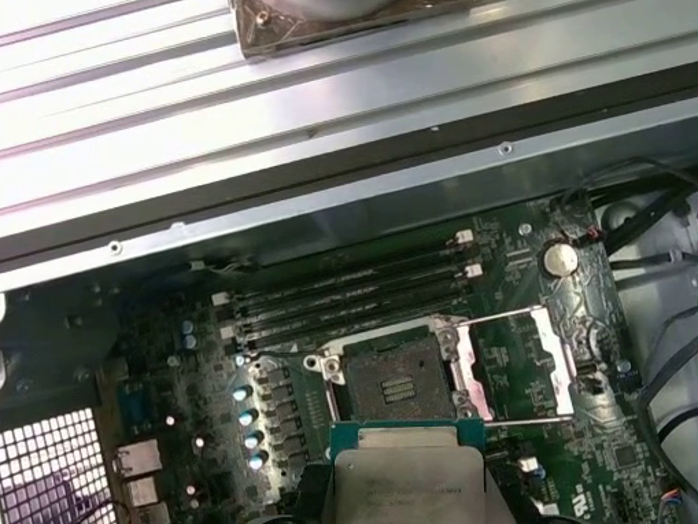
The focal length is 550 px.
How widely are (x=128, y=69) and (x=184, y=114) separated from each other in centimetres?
5.2

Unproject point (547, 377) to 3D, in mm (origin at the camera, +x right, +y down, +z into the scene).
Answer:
(119, 69, 318)

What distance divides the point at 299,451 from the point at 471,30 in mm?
294

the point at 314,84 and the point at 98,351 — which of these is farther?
the point at 314,84

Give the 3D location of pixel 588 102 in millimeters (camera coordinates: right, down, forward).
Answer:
(82, -55, 184)

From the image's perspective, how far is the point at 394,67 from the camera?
368mm

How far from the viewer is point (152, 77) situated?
38.1 cm

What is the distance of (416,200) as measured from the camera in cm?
26.2

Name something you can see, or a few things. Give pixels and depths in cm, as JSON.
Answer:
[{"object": "cpu cover", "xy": [525, 366], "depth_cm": 31.9}]

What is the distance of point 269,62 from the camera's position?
1.234ft

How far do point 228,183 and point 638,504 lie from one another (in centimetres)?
29.5

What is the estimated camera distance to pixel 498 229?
1.080 feet

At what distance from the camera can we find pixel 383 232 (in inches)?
12.73

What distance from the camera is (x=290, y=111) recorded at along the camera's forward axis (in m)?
0.371

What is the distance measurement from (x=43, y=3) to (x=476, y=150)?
1.170ft

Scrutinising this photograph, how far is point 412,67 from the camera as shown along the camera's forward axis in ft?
1.202

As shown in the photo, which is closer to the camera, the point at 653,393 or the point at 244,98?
the point at 653,393
